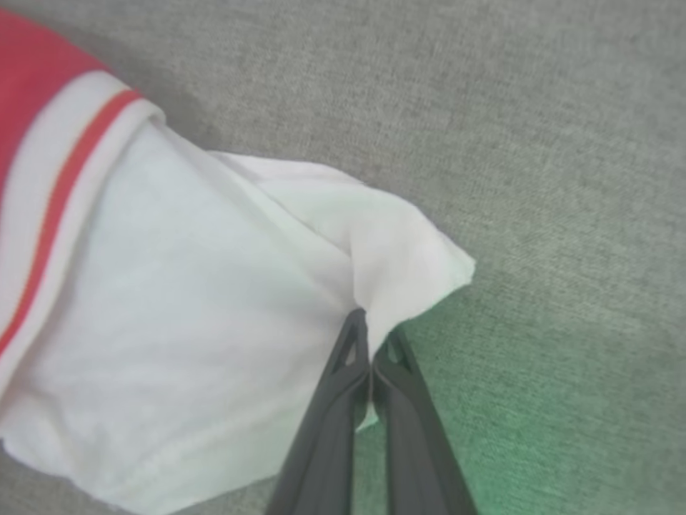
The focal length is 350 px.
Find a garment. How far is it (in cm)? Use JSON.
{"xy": [143, 269], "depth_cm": 9.2}
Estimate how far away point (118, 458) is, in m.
0.09
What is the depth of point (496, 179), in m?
0.10
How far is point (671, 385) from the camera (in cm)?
9.4
